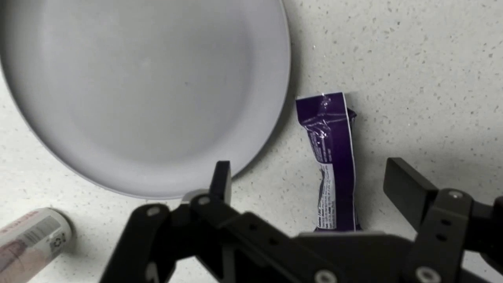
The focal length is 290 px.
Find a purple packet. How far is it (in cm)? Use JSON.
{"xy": [325, 116], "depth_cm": 23.9}
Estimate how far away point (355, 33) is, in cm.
24.4
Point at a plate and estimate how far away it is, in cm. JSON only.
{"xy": [147, 79], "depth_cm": 26.8}
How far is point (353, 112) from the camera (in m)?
0.239
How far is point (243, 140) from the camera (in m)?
0.268
